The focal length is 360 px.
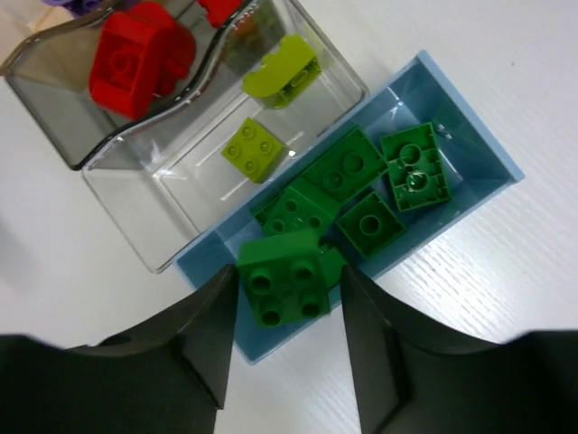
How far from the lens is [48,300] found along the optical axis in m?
0.305

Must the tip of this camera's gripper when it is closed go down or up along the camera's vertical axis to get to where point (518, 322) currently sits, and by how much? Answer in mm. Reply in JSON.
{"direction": "down", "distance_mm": 45}

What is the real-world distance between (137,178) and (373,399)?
24.5cm

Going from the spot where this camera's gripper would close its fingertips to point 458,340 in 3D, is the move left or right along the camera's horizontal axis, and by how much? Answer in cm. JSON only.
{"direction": "right", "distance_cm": 3.5}

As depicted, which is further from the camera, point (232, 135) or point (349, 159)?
point (232, 135)

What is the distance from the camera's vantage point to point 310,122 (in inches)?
9.76

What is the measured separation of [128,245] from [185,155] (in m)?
0.088

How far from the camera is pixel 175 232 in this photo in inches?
10.85

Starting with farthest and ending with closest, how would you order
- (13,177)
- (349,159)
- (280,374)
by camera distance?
1. (13,177)
2. (280,374)
3. (349,159)

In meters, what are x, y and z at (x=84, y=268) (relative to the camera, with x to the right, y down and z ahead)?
(-0.177, 0.040, 0.295)

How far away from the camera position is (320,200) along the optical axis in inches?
8.03

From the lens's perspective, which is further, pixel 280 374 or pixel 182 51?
pixel 280 374

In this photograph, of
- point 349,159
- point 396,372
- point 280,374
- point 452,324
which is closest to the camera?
point 396,372

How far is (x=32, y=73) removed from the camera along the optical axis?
0.758 feet

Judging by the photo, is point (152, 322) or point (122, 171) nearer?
point (152, 322)

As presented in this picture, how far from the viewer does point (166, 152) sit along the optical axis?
0.271m

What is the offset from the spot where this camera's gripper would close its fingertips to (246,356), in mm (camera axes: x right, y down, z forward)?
(-24, 53, 46)

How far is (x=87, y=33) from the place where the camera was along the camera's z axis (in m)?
0.226

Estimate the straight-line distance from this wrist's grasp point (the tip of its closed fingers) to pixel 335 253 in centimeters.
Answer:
7.1

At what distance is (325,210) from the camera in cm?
20.0

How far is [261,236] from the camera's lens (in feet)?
0.843

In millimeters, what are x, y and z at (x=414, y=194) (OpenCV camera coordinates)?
(72, -16, 213)

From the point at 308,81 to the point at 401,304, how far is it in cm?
18.5

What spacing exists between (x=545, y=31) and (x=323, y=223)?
0.592 ft

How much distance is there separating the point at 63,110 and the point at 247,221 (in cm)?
14.9

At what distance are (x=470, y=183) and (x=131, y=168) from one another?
0.761 ft

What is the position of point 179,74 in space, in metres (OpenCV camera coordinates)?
(-0.081, -0.102, 0.246)
